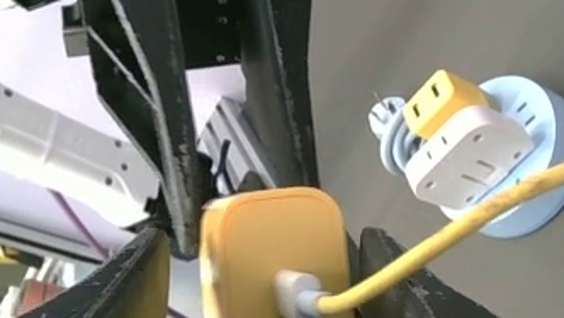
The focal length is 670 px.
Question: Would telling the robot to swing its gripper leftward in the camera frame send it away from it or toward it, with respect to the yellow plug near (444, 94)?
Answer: away from it

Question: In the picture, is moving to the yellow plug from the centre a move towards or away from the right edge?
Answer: towards

